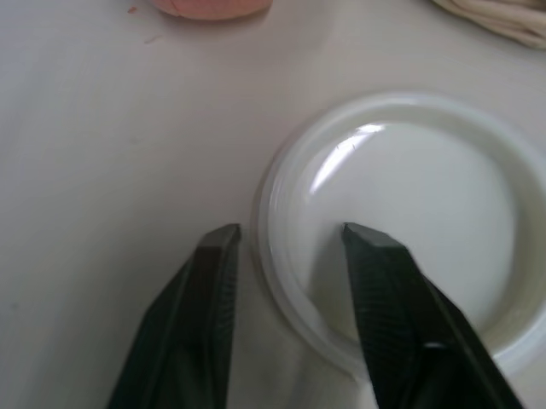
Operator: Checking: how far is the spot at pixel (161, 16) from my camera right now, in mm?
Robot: 138 mm
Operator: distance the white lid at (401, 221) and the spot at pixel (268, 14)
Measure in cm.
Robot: 9.9 cm
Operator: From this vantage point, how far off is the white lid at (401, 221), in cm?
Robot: 10.5 cm
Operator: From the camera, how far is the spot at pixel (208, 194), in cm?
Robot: 11.0 cm
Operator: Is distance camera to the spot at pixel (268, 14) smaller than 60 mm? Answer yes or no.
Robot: no
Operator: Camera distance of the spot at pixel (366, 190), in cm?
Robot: 10.8 cm
